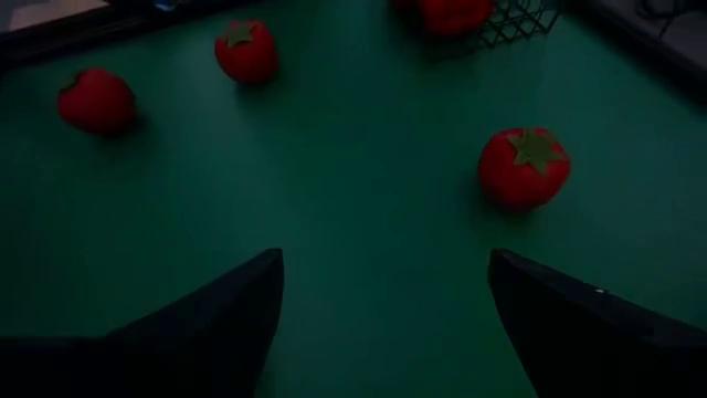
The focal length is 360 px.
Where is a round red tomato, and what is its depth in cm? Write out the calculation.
Position in the image: (96, 101)
Endpoints: (84, 131), (112, 74)
Size in the image = sqrt((112 - 84)**2 + (131 - 74)**2) = 64 px
True size ~ 6.5 cm
Distance from the camera = focal length * true size / size in the image = 360 * 6.5 / 64 = 36.6 cm
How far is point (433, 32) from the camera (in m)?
0.44
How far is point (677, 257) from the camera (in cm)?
28.5
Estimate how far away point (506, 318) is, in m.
0.10
